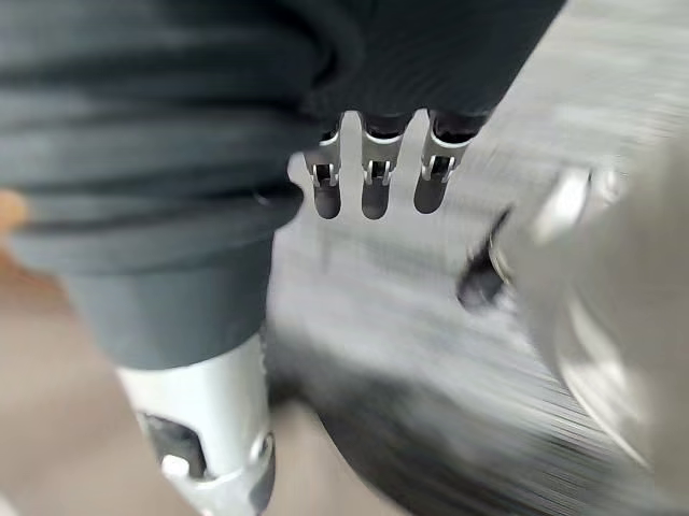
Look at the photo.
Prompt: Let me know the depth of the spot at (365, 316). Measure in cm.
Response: 66.6

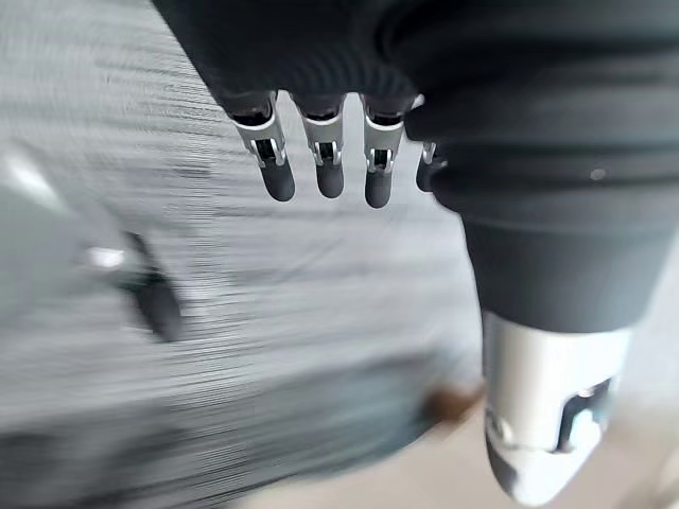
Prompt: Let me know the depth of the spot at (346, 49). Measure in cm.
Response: 6.4

